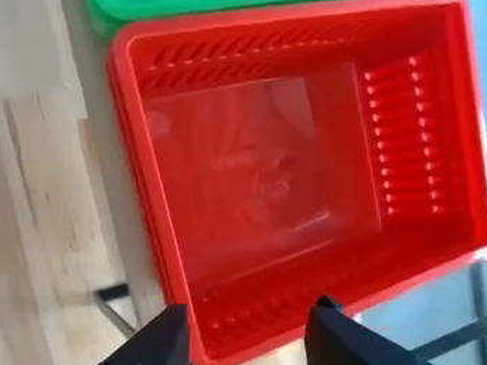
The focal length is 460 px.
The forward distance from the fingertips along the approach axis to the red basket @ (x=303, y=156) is 14 centimetres.
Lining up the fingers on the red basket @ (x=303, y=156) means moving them 4 centimetres right and 2 centimetres up.
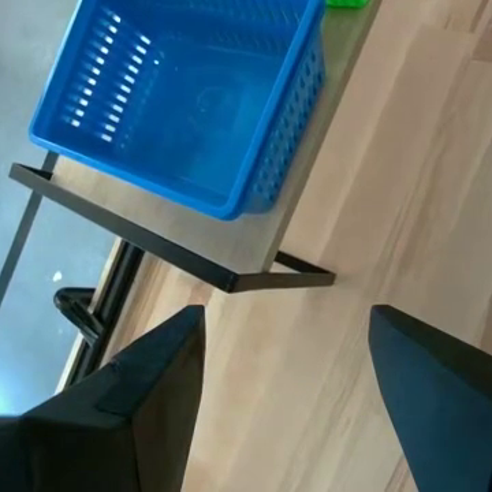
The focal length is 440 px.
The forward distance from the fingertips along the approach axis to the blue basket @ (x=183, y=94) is 20 centimetres.
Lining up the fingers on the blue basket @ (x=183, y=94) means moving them 6 centimetres left and 5 centimetres up.
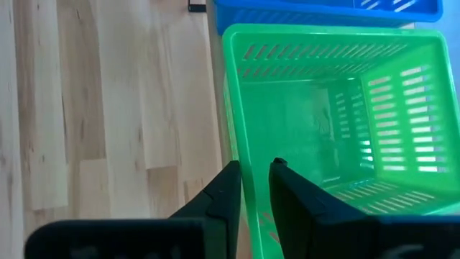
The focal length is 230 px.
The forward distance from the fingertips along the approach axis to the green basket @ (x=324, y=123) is 8 centimetres.
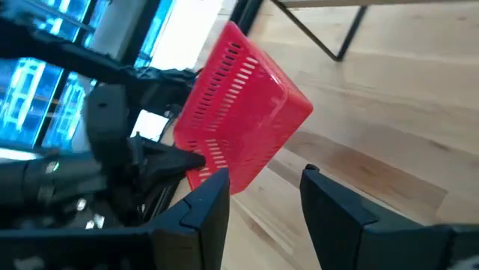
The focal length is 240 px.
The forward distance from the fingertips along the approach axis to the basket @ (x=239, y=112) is 18 centimetres.
